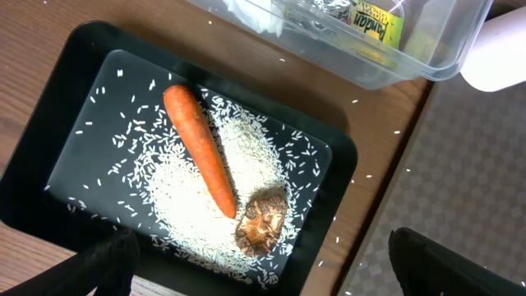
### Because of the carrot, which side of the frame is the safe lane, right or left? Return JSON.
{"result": "right"}

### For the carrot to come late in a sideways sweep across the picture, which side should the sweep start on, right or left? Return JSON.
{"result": "right"}

